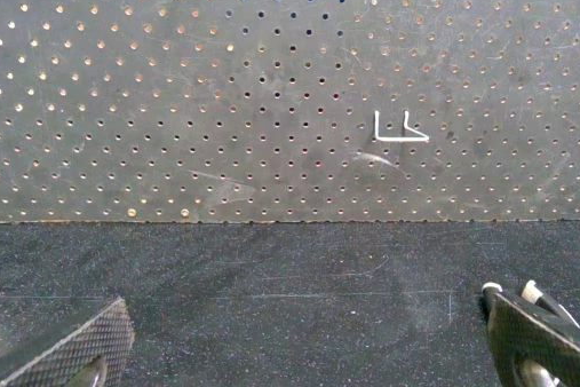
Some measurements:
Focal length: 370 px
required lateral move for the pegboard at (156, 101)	Left.
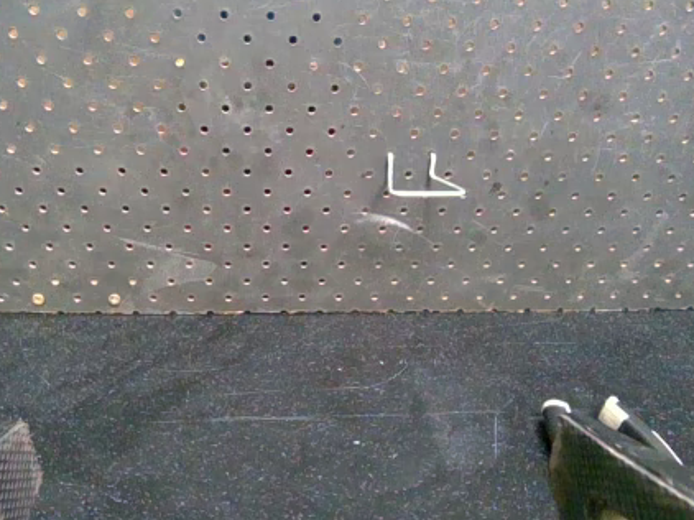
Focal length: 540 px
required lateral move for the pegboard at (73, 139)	Left.
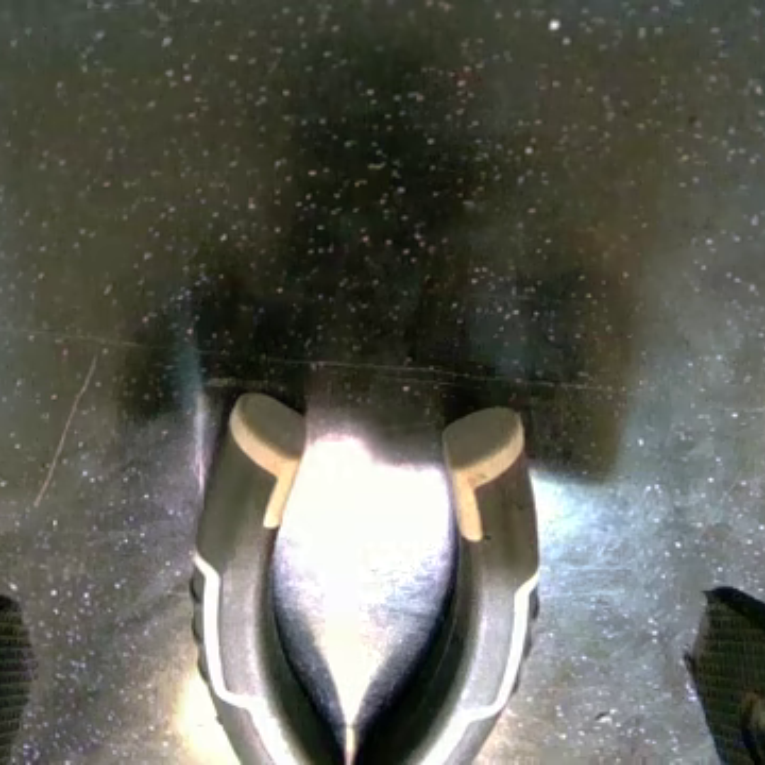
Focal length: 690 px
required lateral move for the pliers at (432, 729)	Right.
